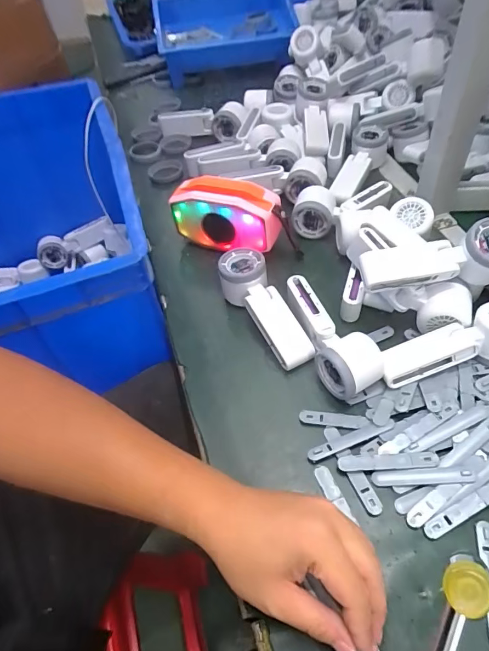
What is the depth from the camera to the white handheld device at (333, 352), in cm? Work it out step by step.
Opposite edges: (287, 281), (382, 376)
Physical span across the view ≈ 15.4 cm
Span in pixels = √((382 - 287)² + (376 - 281)²) = 134 px
Focal length ≈ 420 px
Depth = focal length × physical span / span in pixels = 420 × 15.4 / 134 = 48.3 cm
